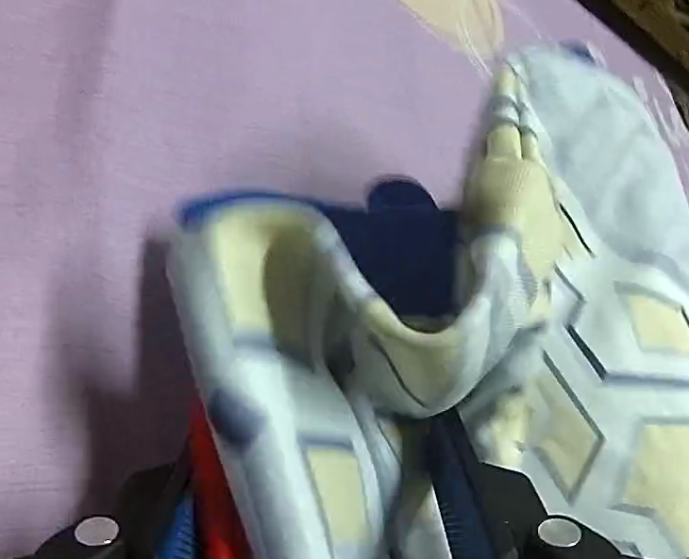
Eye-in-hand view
Along the viewing direction, how far away is the spot at column 429, row 384, in inches? Roughly is fine. Reply in plain English.
The depth of the spot at column 429, row 384 is 4 inches.
The spot at column 166, row 307 is how far from the spot at column 307, row 141, in inches? Roughly is fine. Reply in plain English.
The spot at column 307, row 141 and the spot at column 166, row 307 are 3 inches apart.
Give me the depth of the spot at column 3, row 330. [inches] Roughly is fine. Reply in plain English.
Along the camera's viewing axis, the spot at column 3, row 330 is 4 inches out.
